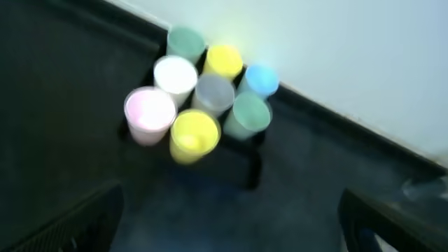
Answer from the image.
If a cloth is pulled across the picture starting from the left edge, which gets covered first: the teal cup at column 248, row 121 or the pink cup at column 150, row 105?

the pink cup

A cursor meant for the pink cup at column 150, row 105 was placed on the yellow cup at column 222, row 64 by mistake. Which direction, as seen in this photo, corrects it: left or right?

left

